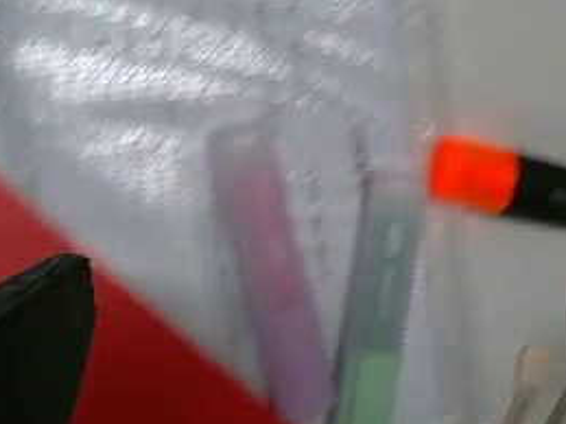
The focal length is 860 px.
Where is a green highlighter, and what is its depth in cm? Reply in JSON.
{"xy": [390, 219], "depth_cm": 34.0}
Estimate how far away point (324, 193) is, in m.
0.34
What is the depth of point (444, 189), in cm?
35.0
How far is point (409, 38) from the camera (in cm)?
35.1
